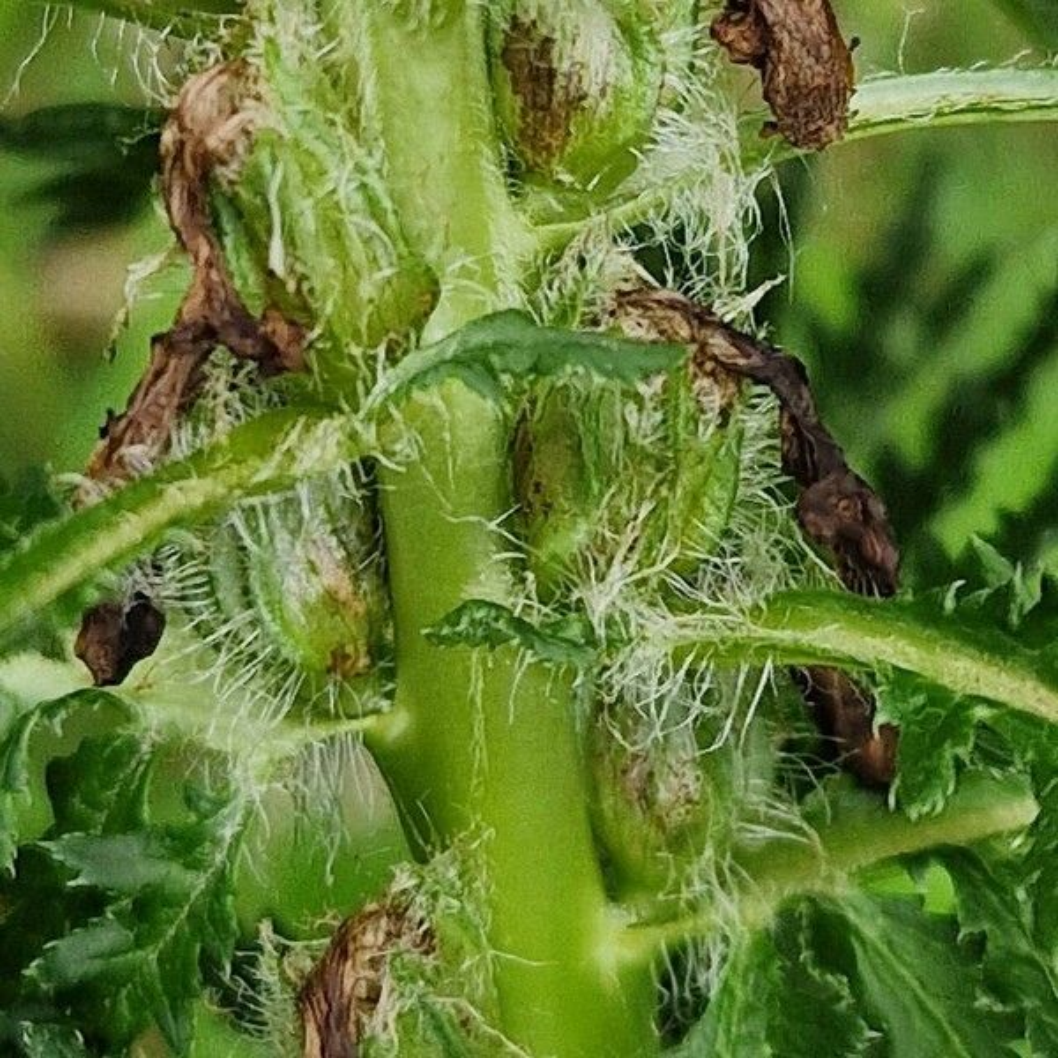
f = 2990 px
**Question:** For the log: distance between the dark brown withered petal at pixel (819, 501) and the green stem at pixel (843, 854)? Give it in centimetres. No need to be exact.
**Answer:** Roughly 2 cm in a straight line.

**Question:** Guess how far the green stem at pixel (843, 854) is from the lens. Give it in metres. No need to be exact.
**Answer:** It's 0.16 m away.

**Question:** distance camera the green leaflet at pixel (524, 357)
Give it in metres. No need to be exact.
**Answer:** Roughly 0.14 m from the viewpoint.

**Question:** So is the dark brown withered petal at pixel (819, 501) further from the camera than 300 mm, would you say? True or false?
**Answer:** false

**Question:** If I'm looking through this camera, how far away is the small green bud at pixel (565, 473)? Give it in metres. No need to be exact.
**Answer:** The depth is 0.15 m.

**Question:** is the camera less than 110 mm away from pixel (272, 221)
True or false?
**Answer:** false

